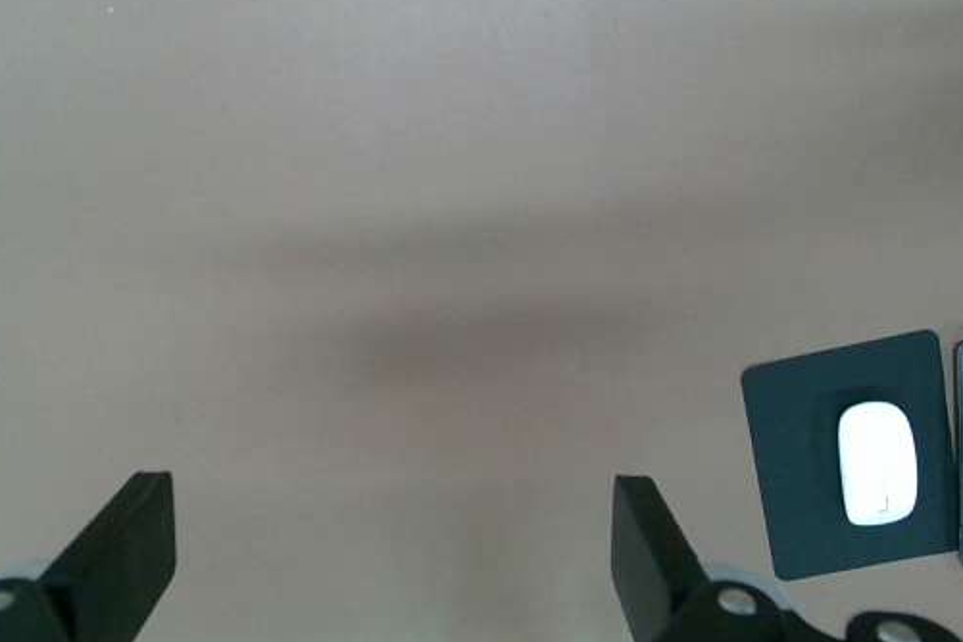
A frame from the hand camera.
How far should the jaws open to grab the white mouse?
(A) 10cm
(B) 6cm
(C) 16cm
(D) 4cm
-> B
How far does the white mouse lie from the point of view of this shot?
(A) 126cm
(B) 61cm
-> B
